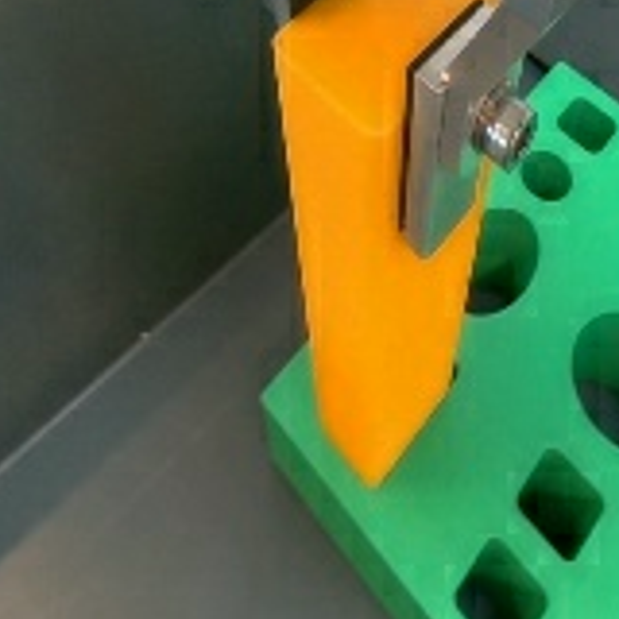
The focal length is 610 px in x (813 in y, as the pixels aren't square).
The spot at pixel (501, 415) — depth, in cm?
Approximately 25.0 cm.

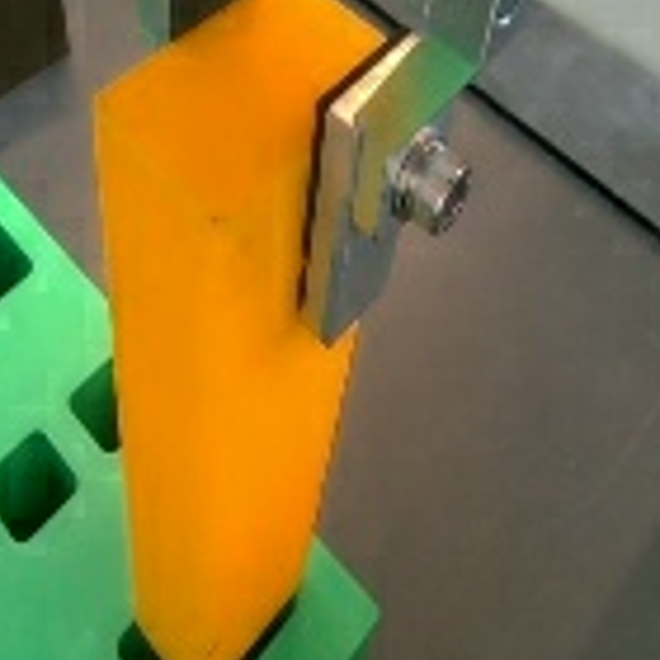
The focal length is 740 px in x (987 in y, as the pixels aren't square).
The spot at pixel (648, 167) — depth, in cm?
Approximately 41.8 cm.

